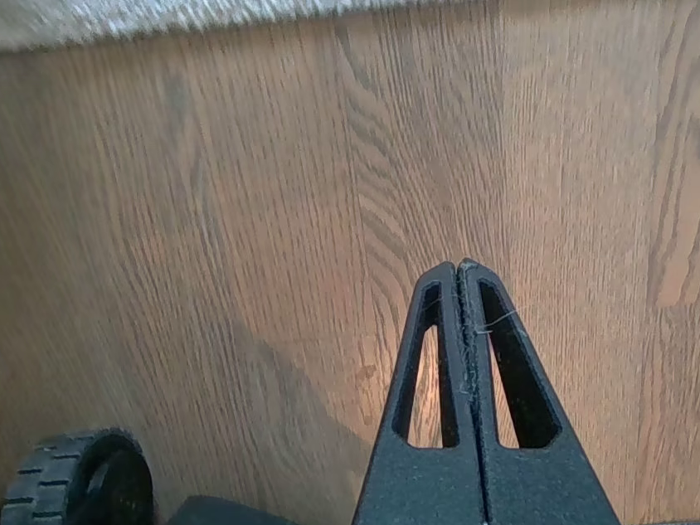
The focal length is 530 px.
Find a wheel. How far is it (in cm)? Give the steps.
Position in the image: (82, 488)
Opposite edges: (12, 482), (151, 480)
Size in pixels = √((151 - 12)² + (482 - 480)²) = 139 px
True size ≈ 12.1 cm
Distance from the camera = focal length · true size / size in pixels = 530 · 12.1 / 139 = 46.1 cm
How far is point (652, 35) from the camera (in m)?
0.41
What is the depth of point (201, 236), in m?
0.47
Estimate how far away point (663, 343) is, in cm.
49.7
